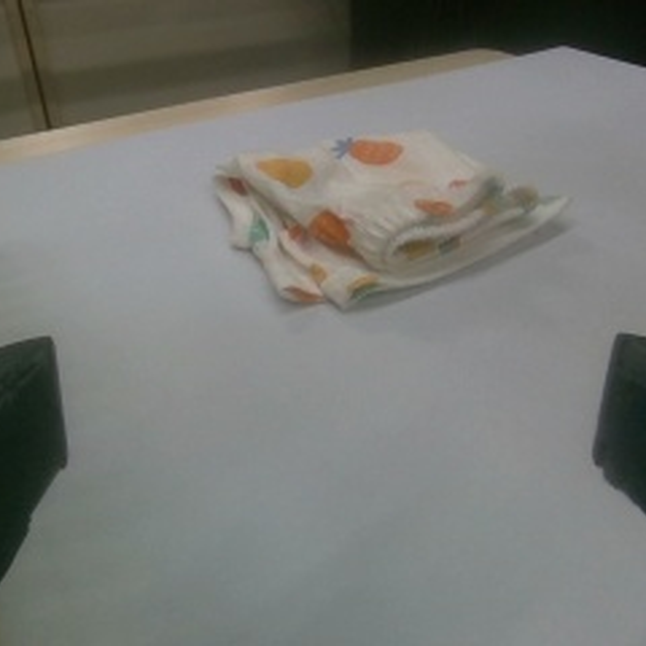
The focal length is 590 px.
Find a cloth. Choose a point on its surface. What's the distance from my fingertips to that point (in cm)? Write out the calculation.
Where the fingertips would meet: at (319, 361), depth: about 11.4 cm
Cloth: at (367, 213), depth: about 26.8 cm
Ahead = object depth - fingertip depth = 26.8 - 11.4 = 15.4 cm
Right of the fingertips: about 3.5 cm
Down from the fingertips: about -5.8 cm
Total distance = sqrt(ahead^2 + right^2 + down^2) = sqrt(15.4^2 + 3.5^2 + (-5.8)^2) = 16.8 cm
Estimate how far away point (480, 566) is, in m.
0.17
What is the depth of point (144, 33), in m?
1.43
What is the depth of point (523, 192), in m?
0.29
